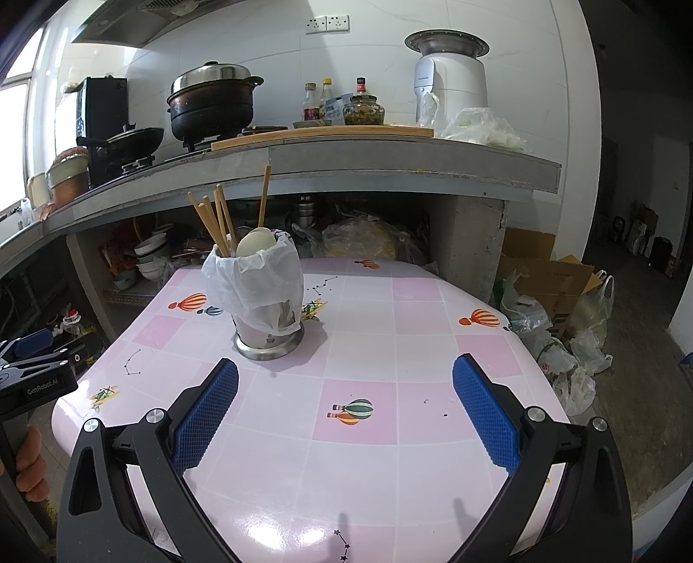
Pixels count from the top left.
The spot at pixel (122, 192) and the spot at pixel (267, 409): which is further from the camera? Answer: spot at pixel (122, 192)
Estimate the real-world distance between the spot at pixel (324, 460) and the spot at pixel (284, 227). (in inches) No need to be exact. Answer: 35
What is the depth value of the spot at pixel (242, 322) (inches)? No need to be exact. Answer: 14
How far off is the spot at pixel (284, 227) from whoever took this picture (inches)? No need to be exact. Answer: 39
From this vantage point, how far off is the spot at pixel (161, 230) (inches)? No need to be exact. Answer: 41
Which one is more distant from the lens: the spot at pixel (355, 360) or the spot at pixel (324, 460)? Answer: spot at pixel (355, 360)
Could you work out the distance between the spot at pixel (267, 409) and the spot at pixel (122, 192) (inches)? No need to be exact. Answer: 26
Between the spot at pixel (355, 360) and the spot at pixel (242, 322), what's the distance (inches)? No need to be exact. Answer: 7
